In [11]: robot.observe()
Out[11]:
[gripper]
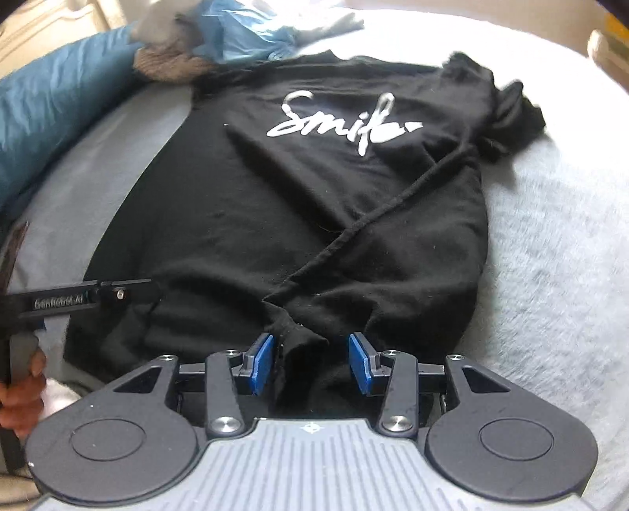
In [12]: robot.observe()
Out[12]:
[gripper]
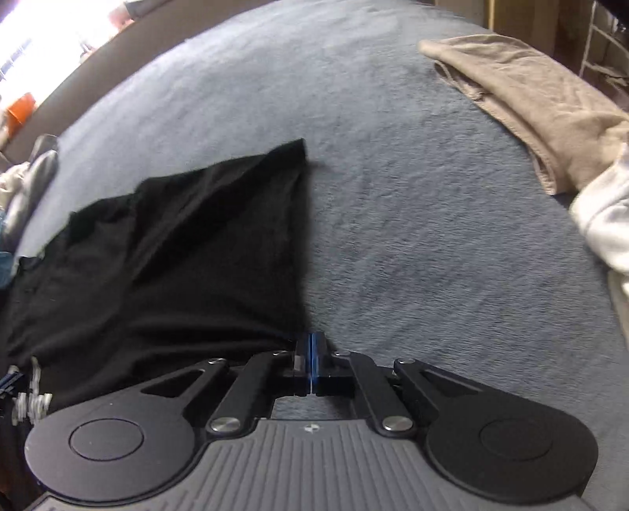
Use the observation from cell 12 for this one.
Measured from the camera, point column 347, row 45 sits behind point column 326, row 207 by 3.8 in.
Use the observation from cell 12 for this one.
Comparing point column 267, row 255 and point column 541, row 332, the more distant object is point column 267, row 255.
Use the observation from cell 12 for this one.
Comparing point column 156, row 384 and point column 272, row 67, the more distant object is point column 272, row 67.
